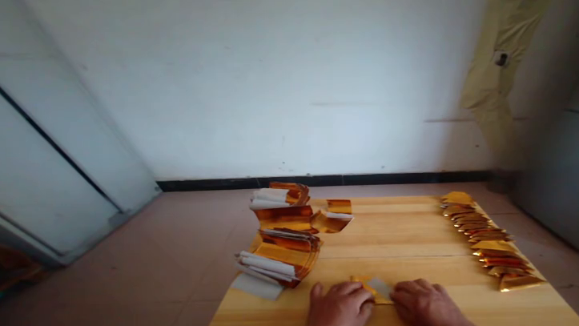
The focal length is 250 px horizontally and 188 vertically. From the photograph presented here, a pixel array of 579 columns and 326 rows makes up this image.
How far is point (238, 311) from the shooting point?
0.410 meters

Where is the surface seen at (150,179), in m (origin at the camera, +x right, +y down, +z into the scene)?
(-0.915, 0.174, 2.009)

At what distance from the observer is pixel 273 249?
52.6cm

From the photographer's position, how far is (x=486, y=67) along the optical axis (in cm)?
123.1

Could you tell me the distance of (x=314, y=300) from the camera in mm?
363

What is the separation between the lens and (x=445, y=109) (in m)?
1.423

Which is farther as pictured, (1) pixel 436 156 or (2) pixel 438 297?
(1) pixel 436 156

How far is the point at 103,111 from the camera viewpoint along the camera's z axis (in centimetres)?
174.0

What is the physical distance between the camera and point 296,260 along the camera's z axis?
1.607 feet

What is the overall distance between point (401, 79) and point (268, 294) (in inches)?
56.64

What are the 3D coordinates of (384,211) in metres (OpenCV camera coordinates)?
(0.263, 0.177, 0.655)

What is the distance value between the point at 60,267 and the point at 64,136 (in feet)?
2.776

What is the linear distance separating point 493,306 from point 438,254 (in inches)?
6.13

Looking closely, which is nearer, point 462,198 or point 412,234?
point 412,234

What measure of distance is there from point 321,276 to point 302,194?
1.035 feet

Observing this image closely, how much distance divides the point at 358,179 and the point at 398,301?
5.448 ft

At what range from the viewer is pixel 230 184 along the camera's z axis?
1980 millimetres

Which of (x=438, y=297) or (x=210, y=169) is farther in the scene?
(x=210, y=169)

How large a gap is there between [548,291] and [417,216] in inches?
12.97

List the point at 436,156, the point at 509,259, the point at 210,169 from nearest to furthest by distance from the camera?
the point at 509,259, the point at 436,156, the point at 210,169

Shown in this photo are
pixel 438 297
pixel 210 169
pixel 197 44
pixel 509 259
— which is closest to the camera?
pixel 438 297

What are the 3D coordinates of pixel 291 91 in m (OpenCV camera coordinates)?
(0.031, -0.491, 1.505)

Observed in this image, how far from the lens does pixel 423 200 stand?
0.675 meters
